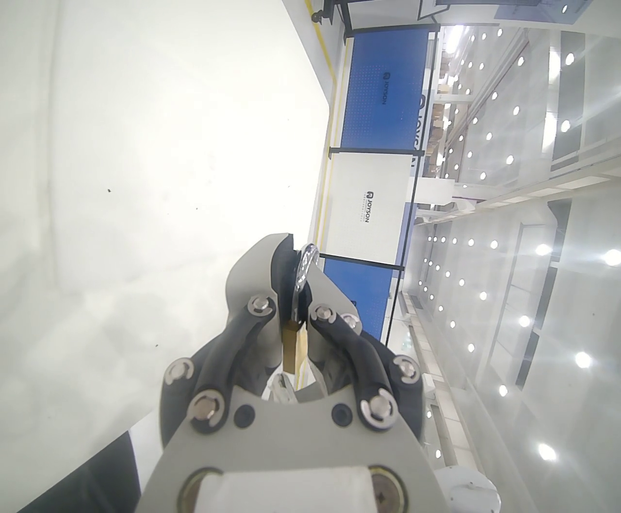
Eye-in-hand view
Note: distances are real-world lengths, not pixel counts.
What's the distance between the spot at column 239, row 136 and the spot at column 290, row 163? Best guess: 196 mm.
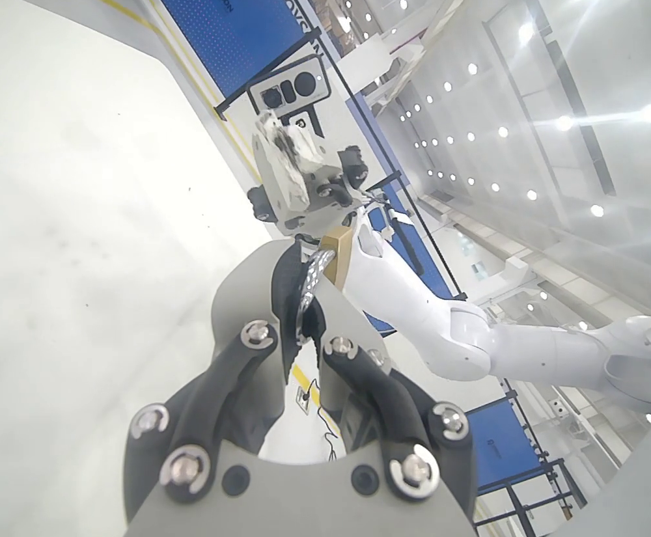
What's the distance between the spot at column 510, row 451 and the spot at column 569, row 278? Best guess: 3298 mm.
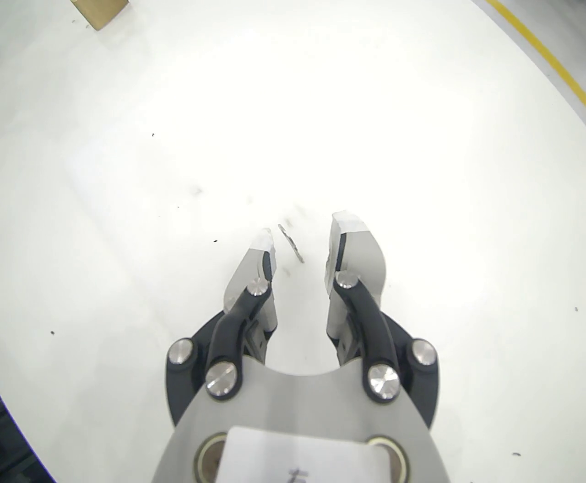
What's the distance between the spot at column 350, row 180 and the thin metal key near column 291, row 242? Best guess: 65 mm.
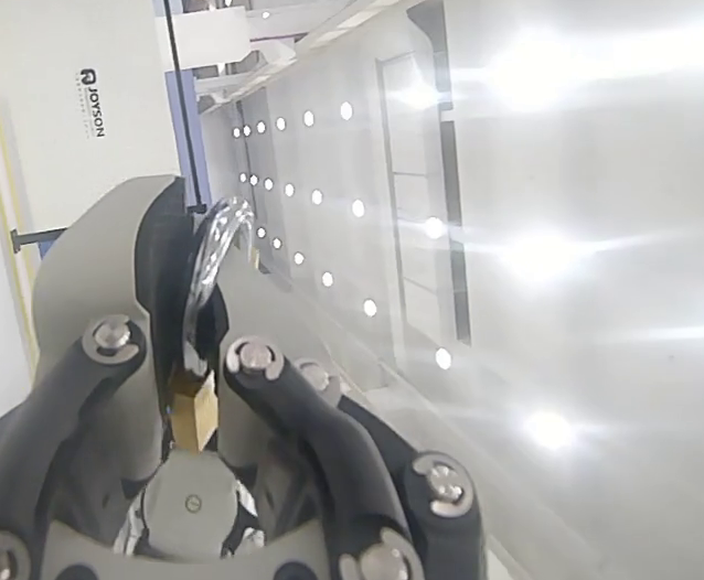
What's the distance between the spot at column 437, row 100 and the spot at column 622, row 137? Best guess: 1692 mm.
